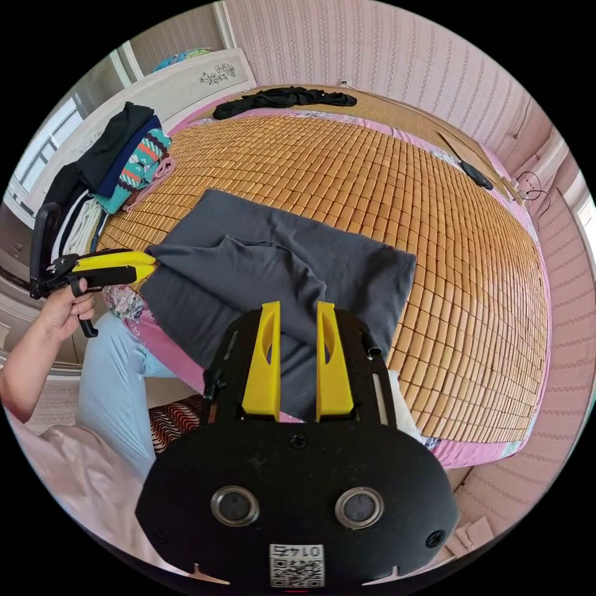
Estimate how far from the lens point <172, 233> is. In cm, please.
32.2 cm
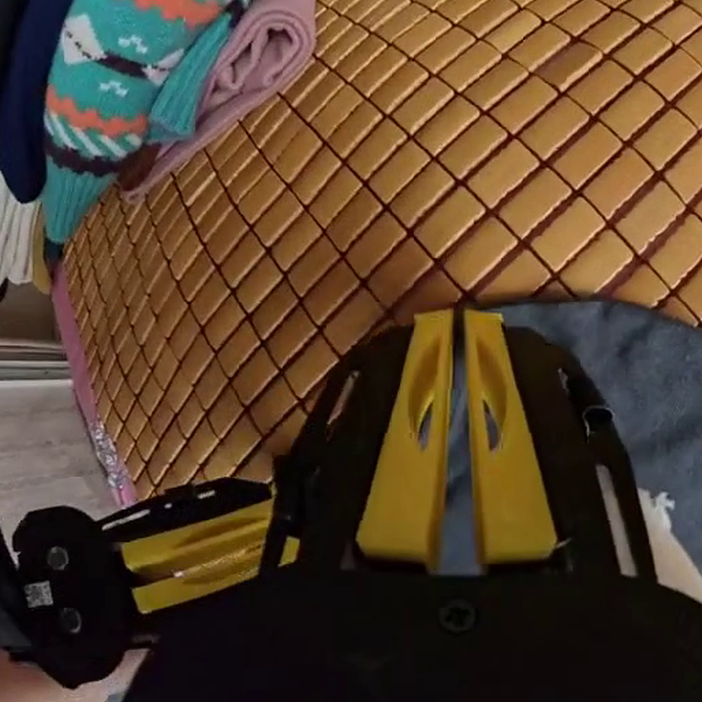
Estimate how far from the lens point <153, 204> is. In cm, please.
34.6 cm
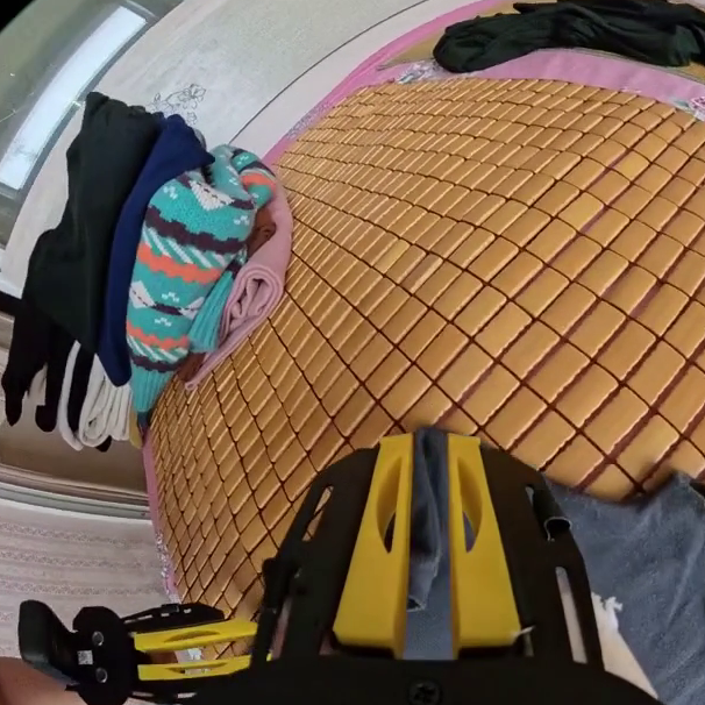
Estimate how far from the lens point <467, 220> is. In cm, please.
28.0 cm
